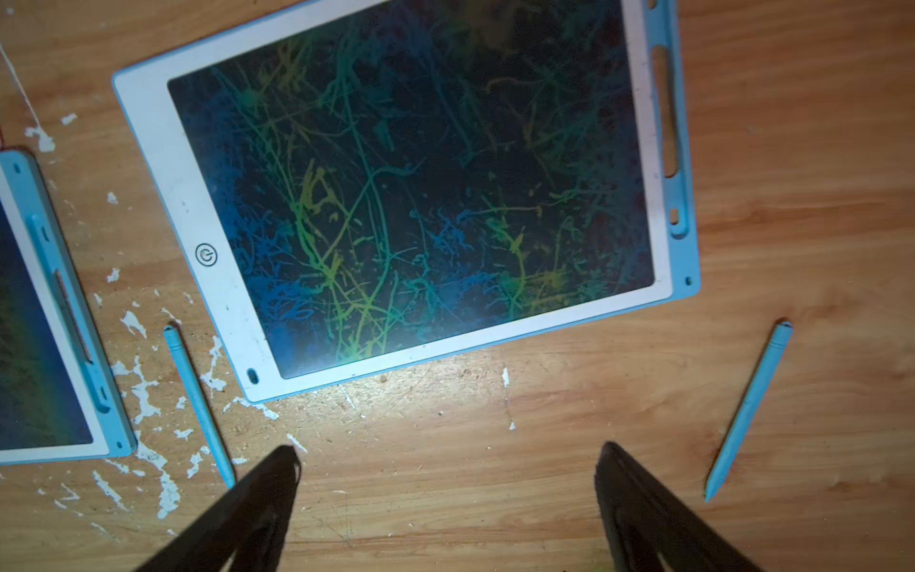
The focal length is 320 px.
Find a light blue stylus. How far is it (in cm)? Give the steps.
Location: (783, 330)
Edges: (706, 502), (787, 322)
Apparent size = sqrt((787 - 706)^2 + (502 - 322)^2) = 197 px
Physical size: about 12.0 cm
Depth = focal length * physical size / apparent size = 320 * 12.0 / 197 = 19.5 cm
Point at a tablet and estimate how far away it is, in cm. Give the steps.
Location: (421, 199)
Edges: (174, 228), (682, 102)
Apparent size = sqrt((682 - 174)^2 + (228 - 102)^2) = 523 px
Physical size: about 28.8 cm
Depth = focal length * physical size / apparent size = 320 * 28.8 / 523 = 17.6 cm
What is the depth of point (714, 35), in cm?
15.9
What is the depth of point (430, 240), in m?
0.184
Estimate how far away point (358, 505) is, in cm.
22.6
